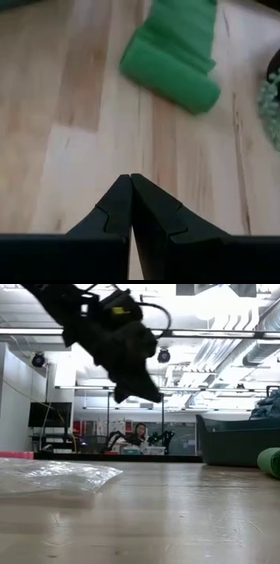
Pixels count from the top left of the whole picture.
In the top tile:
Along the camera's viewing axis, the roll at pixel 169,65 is 27.8 cm out.
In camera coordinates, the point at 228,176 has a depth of 29.3 cm.
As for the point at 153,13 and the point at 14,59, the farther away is the point at 153,13.
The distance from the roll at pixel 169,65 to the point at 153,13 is 11.3 cm.
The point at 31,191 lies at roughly 19.7 cm from the camera.
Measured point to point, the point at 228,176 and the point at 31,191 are 20.9 cm apart.
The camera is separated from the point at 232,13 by 43.8 cm.
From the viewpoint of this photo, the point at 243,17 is 44.6 cm away.
